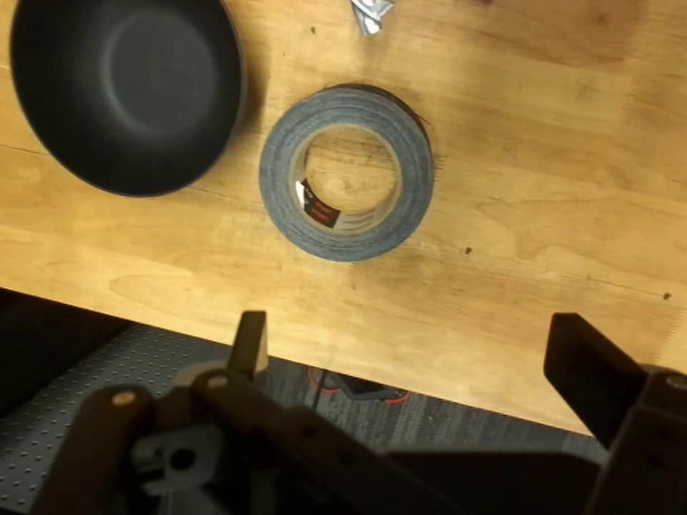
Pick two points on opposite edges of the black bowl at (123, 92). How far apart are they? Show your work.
Physical size ≈ 16.2 cm
Edges: (18, 98), (244, 98)
Apparent size = 244 − 18 = 226 px
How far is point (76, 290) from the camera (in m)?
0.519
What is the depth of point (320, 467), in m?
0.083
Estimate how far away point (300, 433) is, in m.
0.091
